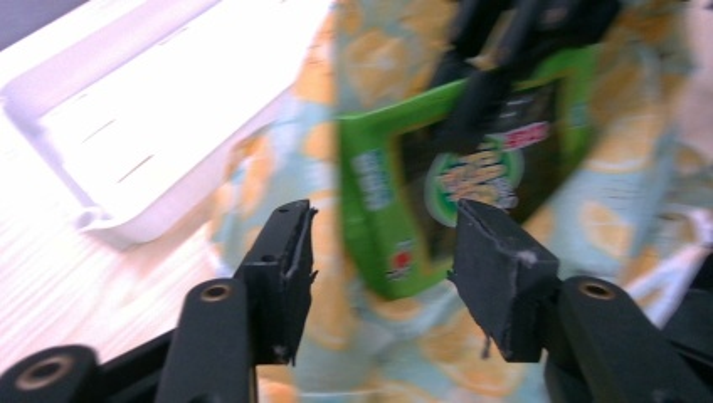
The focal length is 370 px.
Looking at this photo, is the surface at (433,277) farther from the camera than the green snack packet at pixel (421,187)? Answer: Yep.
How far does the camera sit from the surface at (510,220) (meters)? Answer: About 0.09 m.
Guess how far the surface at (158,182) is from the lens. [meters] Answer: About 0.27 m.
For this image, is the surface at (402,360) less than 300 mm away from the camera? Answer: Yep.
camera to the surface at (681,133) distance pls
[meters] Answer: About 0.25 m.
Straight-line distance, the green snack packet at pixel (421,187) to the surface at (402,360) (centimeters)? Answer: About 9 cm.
